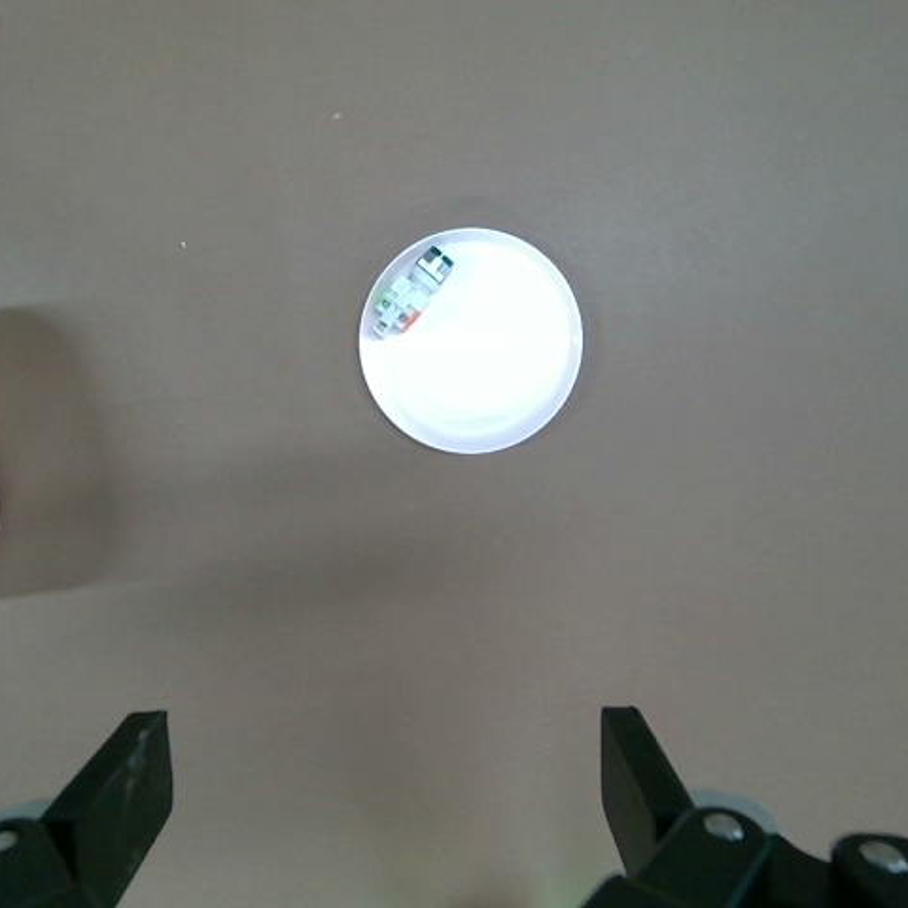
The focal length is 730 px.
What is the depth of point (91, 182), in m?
0.61
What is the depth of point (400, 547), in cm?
65.4
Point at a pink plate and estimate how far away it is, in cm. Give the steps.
Pixel: (485, 379)
Edges: (470, 229), (470, 453)
Size in pixels = 453 − 229 = 224 px
Real size ≈ 18.4 cm
Distance from the camera = focal length × real size ÷ size in pixels = 730 × 18.4 ÷ 224 = 60.0 cm
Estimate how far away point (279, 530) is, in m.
0.66
